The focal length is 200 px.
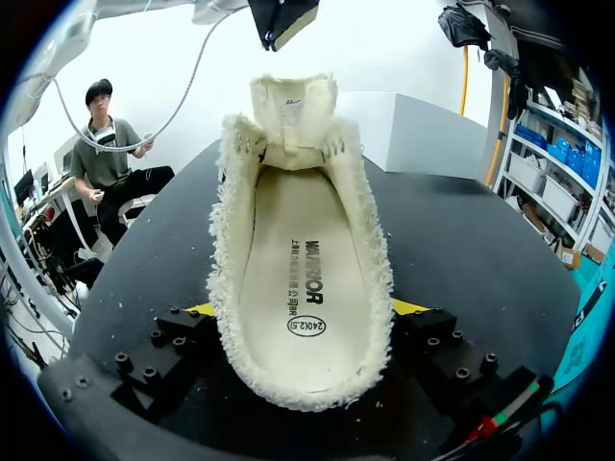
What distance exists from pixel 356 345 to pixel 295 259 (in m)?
0.062

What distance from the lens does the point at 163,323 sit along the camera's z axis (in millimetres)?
61

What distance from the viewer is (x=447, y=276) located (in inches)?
5.49

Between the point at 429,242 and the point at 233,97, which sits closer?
the point at 429,242

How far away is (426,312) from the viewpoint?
0.073 meters

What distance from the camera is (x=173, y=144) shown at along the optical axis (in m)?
1.187

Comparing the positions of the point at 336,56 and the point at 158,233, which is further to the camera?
the point at 336,56

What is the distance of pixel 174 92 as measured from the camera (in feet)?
3.087

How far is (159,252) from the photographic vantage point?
0.496 feet

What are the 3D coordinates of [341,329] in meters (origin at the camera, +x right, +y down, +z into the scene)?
(0.015, 0.048, 0.086)

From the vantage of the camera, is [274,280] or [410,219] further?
[410,219]

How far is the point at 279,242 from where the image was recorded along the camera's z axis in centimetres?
12.9

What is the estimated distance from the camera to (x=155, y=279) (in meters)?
0.125

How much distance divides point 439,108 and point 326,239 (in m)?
0.340

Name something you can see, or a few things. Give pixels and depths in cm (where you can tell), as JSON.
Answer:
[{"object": "tongue", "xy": [293, 110]}, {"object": "pale insole", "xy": [299, 270], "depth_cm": 11.4}]

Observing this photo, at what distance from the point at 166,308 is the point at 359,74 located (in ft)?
4.905

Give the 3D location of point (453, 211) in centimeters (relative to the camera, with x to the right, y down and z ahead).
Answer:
(20.0, -2.3, 22.8)

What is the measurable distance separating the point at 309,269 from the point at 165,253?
136 mm
